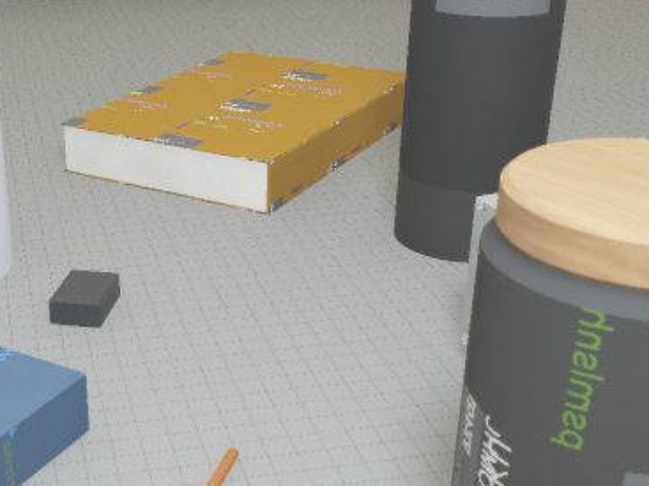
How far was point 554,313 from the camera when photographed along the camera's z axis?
0.280 metres

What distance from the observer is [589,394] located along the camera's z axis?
282mm

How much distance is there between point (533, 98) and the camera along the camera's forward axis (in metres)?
0.565

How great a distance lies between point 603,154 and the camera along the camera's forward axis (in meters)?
0.320

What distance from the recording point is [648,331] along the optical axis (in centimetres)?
27.1

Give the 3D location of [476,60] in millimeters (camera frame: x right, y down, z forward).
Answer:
(73, -89, 551)

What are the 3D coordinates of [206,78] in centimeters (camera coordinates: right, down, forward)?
(-8.7, -12.1, 79.9)

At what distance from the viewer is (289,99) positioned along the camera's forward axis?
75.2 centimetres

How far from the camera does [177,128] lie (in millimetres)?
688

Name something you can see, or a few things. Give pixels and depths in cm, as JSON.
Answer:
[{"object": "block", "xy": [83, 299], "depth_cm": 50.3}, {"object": "jar", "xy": [625, 400], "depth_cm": 27.9}]

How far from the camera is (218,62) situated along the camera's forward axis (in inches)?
33.16
